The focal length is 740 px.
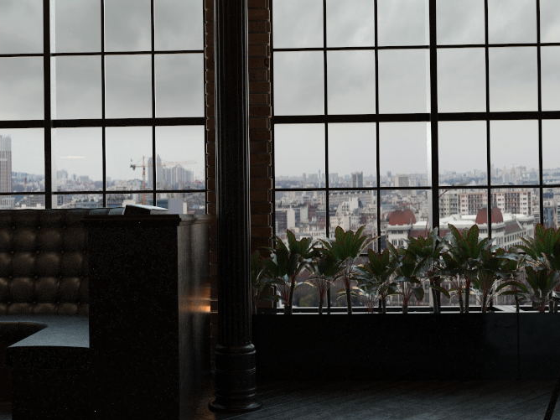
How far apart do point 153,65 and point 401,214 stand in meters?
2.21

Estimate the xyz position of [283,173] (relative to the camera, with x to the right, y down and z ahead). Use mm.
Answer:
(27, -283, 5708)

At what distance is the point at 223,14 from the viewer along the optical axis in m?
4.38

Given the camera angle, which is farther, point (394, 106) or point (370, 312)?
point (394, 106)

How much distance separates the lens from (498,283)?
5729 mm

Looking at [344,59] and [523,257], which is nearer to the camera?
[523,257]

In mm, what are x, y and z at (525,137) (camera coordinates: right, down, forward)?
(1855, -547, 5742)

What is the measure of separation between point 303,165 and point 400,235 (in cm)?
91

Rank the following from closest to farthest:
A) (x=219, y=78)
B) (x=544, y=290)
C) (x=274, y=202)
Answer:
(x=219, y=78), (x=544, y=290), (x=274, y=202)

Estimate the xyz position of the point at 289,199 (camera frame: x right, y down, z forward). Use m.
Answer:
(0.07, -0.08, 5.71)

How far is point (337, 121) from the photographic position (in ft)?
18.7

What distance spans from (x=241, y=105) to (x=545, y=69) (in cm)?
266

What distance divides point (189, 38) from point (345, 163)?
5.06 feet

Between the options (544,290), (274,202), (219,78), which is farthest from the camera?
(274,202)

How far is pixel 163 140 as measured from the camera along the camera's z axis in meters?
5.69

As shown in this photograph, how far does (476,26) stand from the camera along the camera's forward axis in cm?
574

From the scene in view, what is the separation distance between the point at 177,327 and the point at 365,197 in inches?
101

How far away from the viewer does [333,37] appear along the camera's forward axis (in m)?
5.72

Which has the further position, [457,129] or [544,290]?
[457,129]

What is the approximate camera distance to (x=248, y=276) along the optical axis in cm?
442

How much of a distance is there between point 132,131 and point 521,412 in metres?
3.36

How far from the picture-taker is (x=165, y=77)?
570 cm

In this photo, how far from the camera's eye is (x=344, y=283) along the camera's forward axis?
5710mm
